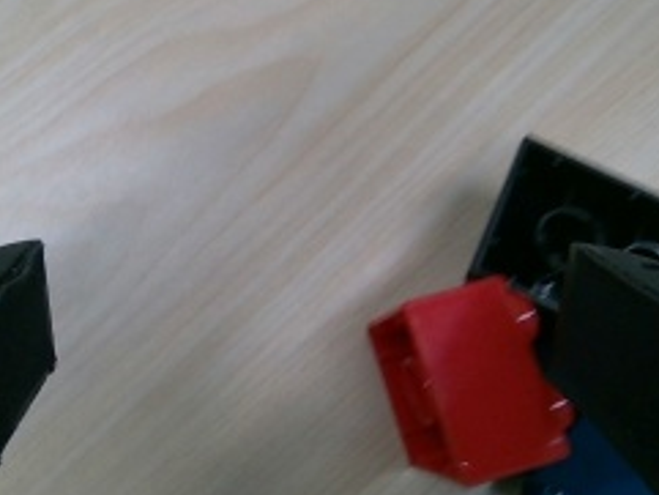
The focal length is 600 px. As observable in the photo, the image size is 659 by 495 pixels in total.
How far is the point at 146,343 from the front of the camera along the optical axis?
0.420 ft

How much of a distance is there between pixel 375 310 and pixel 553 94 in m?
0.073

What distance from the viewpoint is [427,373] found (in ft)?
0.340

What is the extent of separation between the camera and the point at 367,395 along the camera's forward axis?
132 millimetres

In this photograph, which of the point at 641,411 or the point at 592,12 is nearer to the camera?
the point at 641,411

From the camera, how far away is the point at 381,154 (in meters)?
0.147

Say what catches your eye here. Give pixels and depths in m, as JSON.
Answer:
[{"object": "red block", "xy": [468, 386], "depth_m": 0.104}]

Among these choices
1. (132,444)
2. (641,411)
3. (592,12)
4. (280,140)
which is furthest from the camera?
(592,12)

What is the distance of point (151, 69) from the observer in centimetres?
14.4

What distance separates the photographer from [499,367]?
10.5 centimetres

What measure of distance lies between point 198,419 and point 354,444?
0.034m

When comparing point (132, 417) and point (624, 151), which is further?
point (624, 151)

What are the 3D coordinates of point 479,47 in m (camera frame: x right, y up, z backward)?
(0.038, 0.051, -0.158)

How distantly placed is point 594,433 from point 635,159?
0.077 meters

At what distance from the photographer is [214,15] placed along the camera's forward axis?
0.151 metres

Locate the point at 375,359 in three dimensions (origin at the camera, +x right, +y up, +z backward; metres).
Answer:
(0.010, -0.025, -0.133)

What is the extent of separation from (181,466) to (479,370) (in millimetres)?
64

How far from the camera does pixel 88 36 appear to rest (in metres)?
0.144
